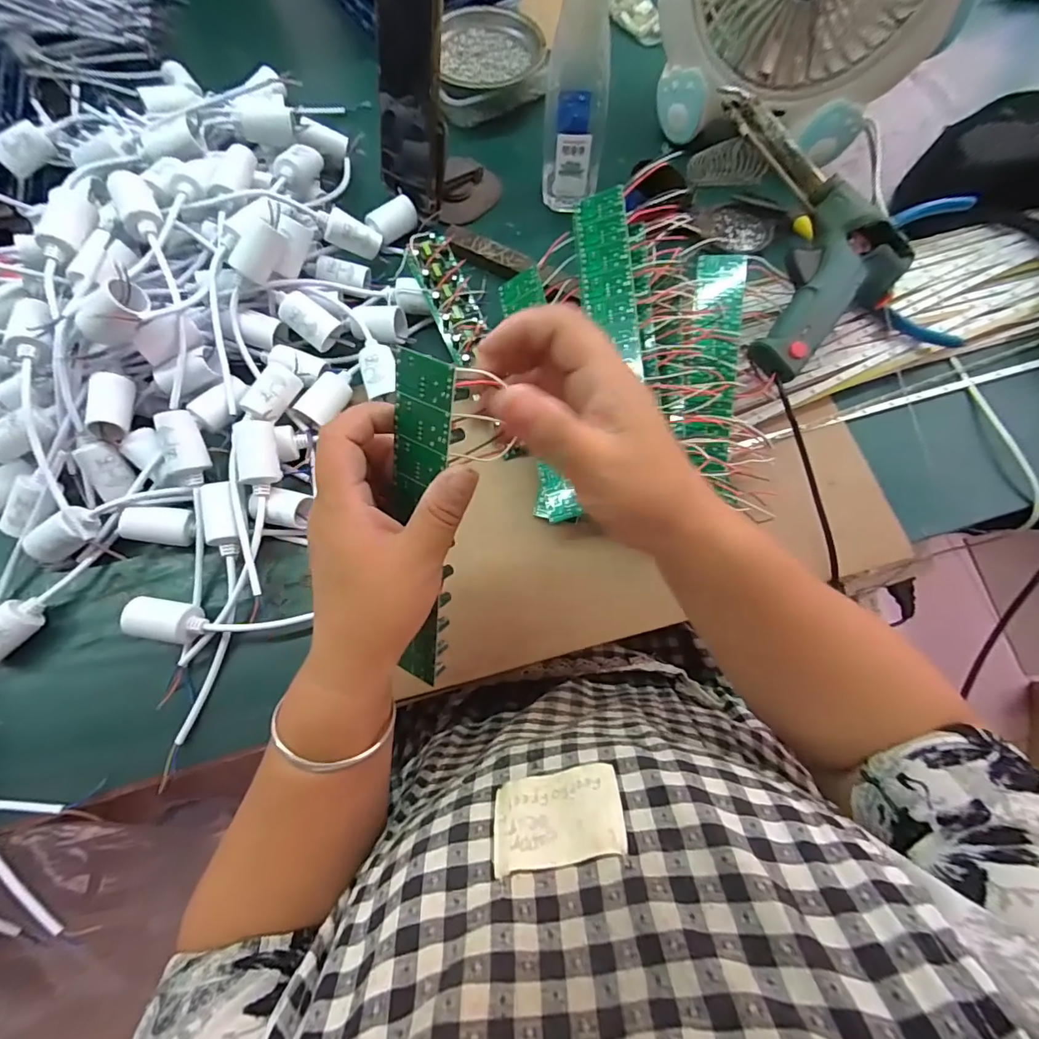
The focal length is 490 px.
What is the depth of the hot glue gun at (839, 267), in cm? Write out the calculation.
Edges: (874, 206), (782, 381)
Real span ≈ 15.0 cm
Span in pixels = √((874 - 782)² + (381 - 206)²) = 198 px
Distance from the camera = focal length × real span / span in pixels = 490 × 15.0 / 198 = 37.1 cm
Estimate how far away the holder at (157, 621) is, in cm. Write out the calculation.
Edges: (122, 609), (206, 623)
Real span ≈ 6.2 cm
Span in pixels = √((206 - 122)² + (623 - 609)²) = 85 px
Distance from the camera = focal length × real span / span in pixels = 490 × 6.2 / 85 = 35.7 cm
